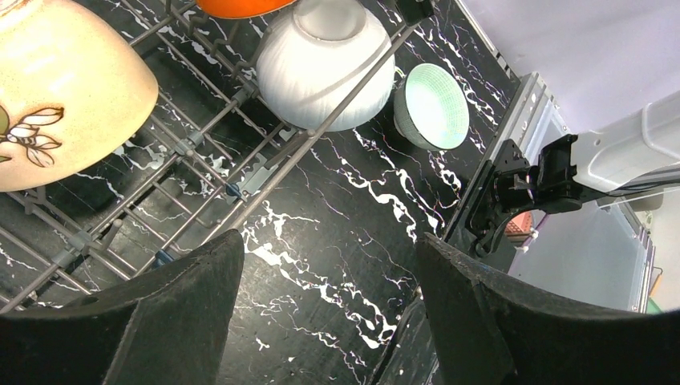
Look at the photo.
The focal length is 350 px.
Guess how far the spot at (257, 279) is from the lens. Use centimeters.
approx. 33.7 centimeters
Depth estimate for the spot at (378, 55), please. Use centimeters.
approx. 25.9 centimeters
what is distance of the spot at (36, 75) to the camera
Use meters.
approx. 0.155 meters
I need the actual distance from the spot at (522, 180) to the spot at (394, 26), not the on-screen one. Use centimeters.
approx. 29.0 centimeters
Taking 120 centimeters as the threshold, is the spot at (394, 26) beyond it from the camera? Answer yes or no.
no
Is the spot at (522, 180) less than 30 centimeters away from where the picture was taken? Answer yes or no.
no
